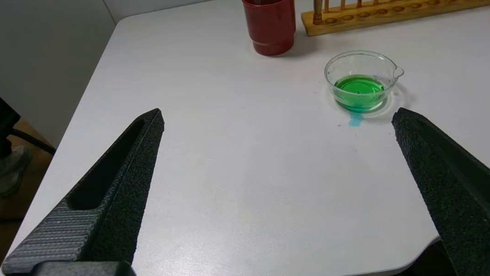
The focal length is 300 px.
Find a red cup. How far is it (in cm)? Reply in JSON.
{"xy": [270, 20], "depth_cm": 43.6}
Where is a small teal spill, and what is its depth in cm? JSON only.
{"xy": [356, 117], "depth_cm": 36.6}
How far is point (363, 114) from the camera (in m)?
0.37
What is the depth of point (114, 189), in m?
0.08
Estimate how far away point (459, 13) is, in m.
0.47
